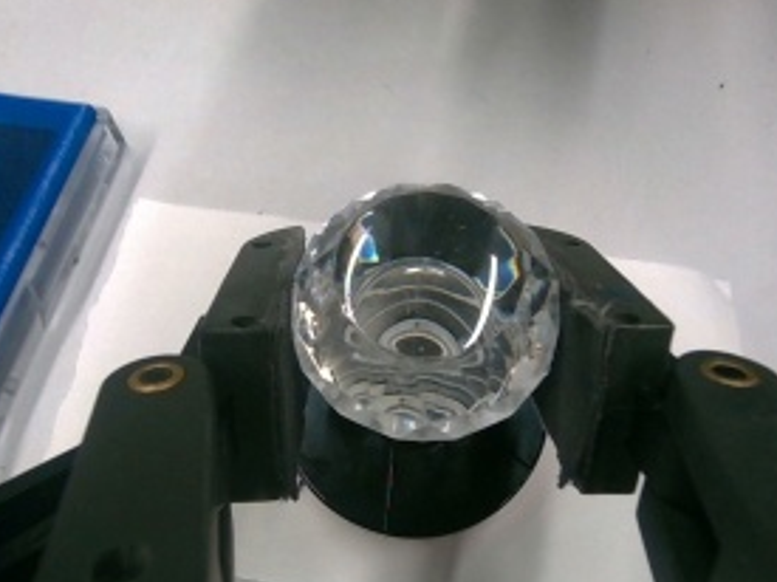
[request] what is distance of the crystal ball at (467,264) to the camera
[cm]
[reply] 9.3 cm
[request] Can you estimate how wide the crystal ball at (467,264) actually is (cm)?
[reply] 3.7 cm
